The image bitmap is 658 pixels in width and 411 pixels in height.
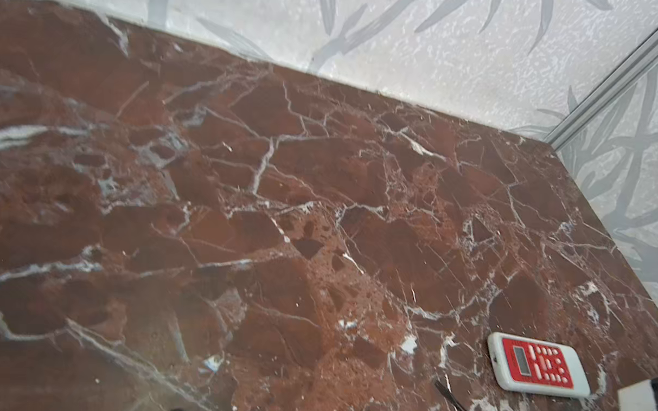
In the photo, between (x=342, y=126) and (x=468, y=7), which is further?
(x=468, y=7)

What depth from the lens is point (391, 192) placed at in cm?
45.4

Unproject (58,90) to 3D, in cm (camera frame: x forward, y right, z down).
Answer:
(35.1, -23.0, -9.2)

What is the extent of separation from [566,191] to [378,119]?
434 millimetres

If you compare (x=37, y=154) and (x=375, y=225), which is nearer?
(x=37, y=154)

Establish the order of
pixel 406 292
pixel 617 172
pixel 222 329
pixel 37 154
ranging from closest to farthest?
pixel 222 329 → pixel 37 154 → pixel 406 292 → pixel 617 172

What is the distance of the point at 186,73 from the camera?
42.8 cm

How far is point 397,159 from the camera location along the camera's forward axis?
1.653 ft

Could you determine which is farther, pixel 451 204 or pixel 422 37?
pixel 422 37

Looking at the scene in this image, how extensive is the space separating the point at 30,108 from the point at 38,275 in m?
0.144

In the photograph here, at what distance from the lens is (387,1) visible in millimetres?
517

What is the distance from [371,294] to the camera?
0.354 metres

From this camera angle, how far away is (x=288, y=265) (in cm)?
33.6

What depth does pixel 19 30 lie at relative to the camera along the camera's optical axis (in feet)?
1.227

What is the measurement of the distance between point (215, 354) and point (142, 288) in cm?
6.8

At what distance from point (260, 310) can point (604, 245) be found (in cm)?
64.6

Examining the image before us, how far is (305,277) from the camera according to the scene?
0.336m

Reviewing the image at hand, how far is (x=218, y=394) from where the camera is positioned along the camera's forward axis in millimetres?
256

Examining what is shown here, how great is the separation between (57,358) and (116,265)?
6.4cm

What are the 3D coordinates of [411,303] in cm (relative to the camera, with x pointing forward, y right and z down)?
(36.7, 8.7, 9.6)

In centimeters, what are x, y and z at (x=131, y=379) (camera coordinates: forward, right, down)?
(24.4, -12.3, 10.4)

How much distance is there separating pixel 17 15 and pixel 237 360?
362 millimetres

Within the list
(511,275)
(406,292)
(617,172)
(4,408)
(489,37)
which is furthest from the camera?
(617,172)
